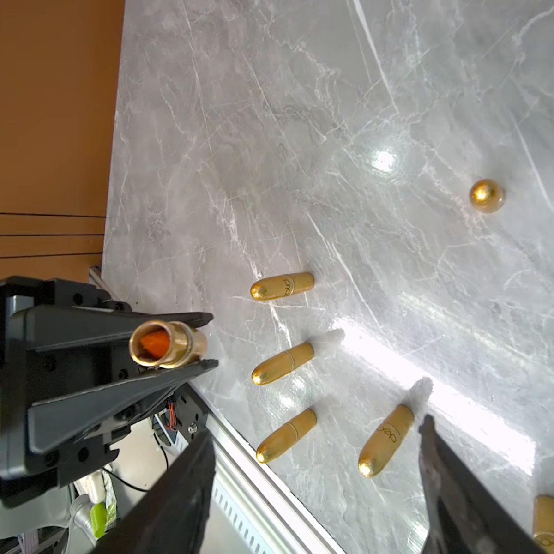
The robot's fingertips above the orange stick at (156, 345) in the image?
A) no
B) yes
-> A
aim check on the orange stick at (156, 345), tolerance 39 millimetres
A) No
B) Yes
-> A
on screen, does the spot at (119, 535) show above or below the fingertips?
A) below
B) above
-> A
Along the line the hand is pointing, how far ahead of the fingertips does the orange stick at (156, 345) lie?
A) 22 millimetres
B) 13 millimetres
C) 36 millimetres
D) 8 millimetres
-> C
